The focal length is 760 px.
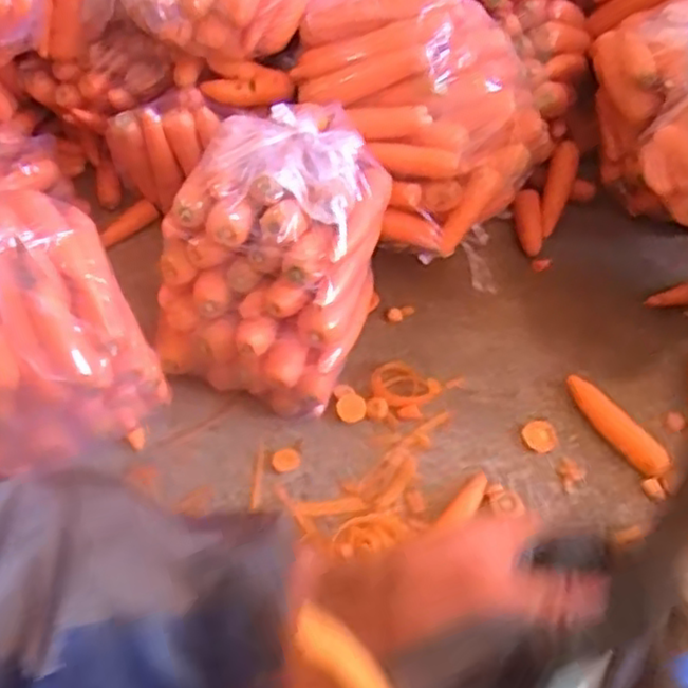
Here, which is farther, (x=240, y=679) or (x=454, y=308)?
(x=454, y=308)

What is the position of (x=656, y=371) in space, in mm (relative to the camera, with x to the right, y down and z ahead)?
(410, 35, 1060)

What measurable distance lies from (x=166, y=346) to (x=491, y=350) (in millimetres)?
434

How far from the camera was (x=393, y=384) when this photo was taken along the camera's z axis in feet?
3.340

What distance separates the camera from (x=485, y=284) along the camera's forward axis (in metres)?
1.071

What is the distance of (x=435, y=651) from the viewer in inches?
11.55

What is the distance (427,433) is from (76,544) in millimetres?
725

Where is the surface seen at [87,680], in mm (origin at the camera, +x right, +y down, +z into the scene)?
(-103, 134, 301)

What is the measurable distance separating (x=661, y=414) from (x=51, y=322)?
76.0 centimetres

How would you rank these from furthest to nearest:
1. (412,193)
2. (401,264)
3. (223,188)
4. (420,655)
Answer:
1. (401,264)
2. (412,193)
3. (223,188)
4. (420,655)

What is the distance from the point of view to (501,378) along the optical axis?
40.37 inches

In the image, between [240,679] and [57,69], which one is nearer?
[240,679]

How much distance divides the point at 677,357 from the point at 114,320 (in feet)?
2.454

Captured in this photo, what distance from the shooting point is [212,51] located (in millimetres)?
1006

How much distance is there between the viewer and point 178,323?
944mm

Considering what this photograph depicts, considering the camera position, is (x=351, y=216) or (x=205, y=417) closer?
(x=351, y=216)

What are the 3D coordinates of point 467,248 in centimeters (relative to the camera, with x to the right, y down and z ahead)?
(16.7, -13.2, 106.7)

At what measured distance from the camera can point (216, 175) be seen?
2.814 feet

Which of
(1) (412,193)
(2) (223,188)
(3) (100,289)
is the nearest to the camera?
(3) (100,289)

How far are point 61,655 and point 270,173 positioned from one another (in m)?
0.639

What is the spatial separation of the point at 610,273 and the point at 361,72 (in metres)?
0.460

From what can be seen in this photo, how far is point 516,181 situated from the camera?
1034 mm

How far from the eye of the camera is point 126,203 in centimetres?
124.5
